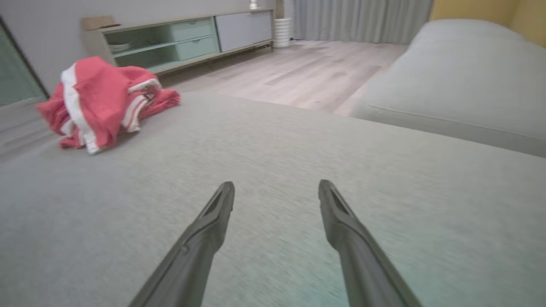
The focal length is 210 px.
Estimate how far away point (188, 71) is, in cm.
230.1
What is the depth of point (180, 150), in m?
0.267
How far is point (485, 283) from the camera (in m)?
0.117
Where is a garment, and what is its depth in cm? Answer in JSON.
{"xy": [98, 98], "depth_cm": 29.6}
